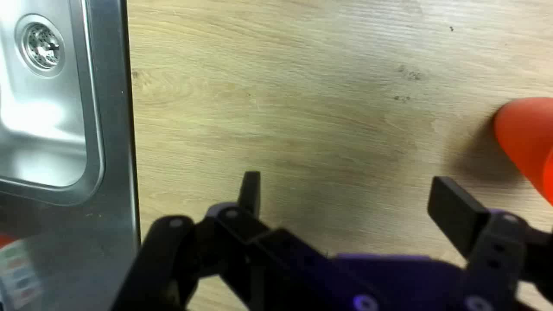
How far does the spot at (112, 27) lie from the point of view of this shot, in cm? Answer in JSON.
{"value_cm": 40.5}
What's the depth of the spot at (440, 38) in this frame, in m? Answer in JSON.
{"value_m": 0.321}
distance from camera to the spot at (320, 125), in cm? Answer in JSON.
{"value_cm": 37.8}
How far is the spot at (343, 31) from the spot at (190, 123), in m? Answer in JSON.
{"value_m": 0.221}
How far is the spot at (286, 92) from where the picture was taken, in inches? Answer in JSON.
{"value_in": 14.8}
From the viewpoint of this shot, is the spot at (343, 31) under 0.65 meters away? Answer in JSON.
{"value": true}
